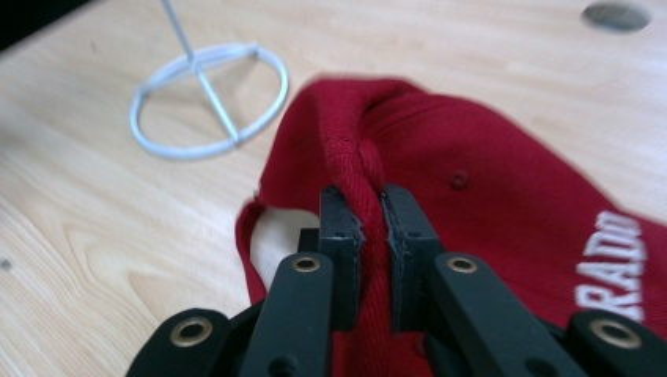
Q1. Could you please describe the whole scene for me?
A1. A black robotic gripper is pinching the fabric of a dark red cap with white lettering on it, above a light wood-grain surface. Behind the cap is a thin white or pale blue ring-shaped object with crossing bars, and a round greyish disc is near the top right corner.

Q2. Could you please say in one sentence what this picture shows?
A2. The picture shows a black gripper holding a dark red cap over a light wooden surface.

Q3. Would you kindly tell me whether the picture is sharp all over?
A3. No, the image is somewhat soft, and the background in particular looks blurry.

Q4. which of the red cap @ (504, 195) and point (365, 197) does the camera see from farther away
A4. the red cap @ (504, 195)

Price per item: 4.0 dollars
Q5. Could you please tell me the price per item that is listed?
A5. The listed price is 4.0 dollars per item.

